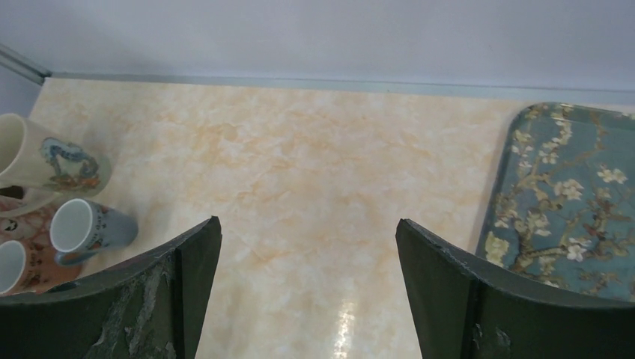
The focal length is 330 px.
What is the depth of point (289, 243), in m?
0.420
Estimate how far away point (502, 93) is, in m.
0.401
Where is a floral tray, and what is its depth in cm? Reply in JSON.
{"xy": [558, 232], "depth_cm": 33.9}
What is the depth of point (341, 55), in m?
0.429
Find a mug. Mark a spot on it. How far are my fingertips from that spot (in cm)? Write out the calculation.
Where the fingertips would meet: at (309, 226), depth ≈ 14.9 cm
Mug: at (91, 228), depth ≈ 40.1 cm
Ahead = object depth − fingertip depth = 40.1 − 14.9 = 25.2 cm
Right of the fingertips ≈ -27.9 cm
Down from the fingertips ≈ 3.8 cm
Straight-line distance = √(ahead² + right² + down²) = √(25.2² + (-27.9)² + 3.8²) = 37.8 cm
